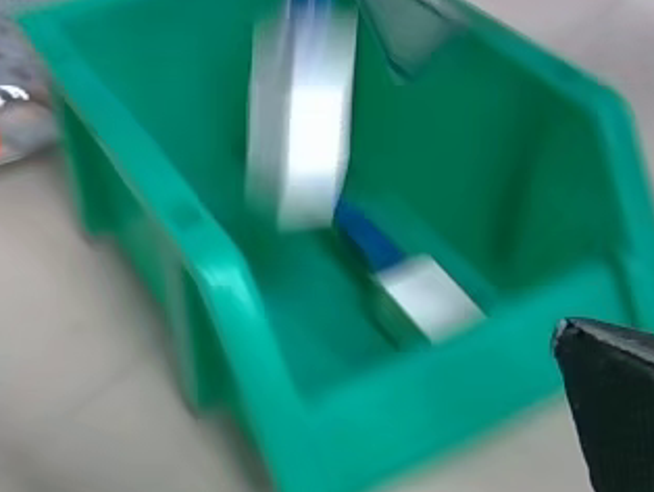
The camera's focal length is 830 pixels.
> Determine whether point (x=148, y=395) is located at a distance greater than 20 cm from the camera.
yes
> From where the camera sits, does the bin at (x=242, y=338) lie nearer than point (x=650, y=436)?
no
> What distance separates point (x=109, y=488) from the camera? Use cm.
Point (x=109, y=488) sits about 21.5 cm away.
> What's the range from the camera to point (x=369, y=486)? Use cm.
Close to 19.7 cm.
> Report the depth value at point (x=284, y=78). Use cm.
Around 26.1 cm.
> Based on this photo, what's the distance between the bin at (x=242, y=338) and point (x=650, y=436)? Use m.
Straight line: 0.108 m.
